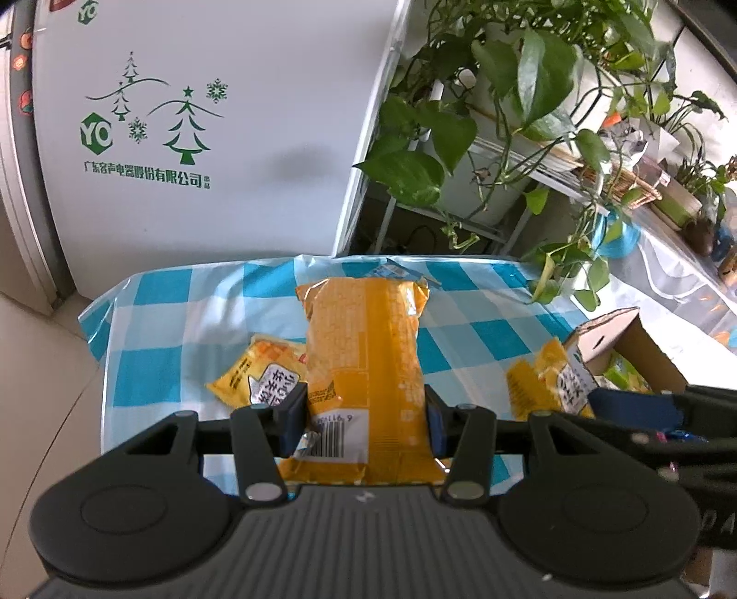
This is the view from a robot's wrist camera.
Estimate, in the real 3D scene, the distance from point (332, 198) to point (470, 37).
~28.2 cm
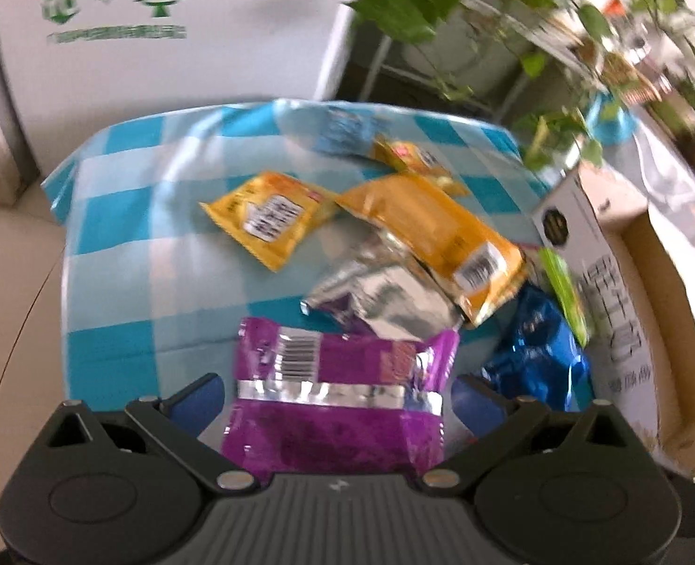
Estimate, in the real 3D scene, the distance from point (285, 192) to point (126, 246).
~11.3 cm
